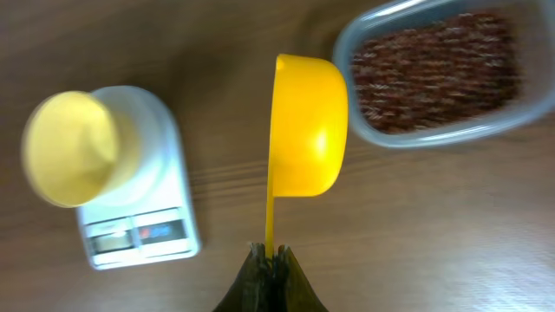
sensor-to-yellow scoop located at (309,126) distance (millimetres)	104
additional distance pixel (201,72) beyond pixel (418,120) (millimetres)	101
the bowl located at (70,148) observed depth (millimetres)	332
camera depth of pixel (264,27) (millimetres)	333
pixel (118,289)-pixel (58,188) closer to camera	pixel (58,188)
